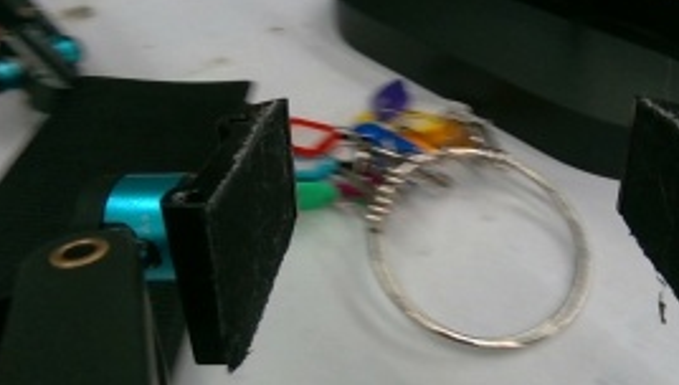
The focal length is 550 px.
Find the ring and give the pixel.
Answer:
(487, 254)

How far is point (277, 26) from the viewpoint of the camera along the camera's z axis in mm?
387

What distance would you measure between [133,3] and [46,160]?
20.4 centimetres

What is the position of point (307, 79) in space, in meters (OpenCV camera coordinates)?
(-0.018, -0.067, 0.329)

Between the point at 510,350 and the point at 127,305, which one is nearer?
the point at 127,305

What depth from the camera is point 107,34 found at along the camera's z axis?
1.303ft

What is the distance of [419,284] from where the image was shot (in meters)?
0.209

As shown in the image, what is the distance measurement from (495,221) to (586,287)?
0.047 meters

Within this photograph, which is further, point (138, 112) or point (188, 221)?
point (138, 112)

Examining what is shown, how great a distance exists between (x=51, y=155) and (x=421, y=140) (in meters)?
0.175

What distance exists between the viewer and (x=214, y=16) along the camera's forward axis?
1.333 feet

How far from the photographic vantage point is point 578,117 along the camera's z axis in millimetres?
232

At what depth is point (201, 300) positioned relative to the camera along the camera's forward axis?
0.256 ft

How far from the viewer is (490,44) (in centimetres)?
34.4

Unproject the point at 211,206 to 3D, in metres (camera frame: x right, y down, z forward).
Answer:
(-0.016, 0.002, 0.075)

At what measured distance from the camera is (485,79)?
0.266 metres

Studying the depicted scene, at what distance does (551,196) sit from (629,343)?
0.070 meters

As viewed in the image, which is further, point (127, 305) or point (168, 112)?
point (168, 112)
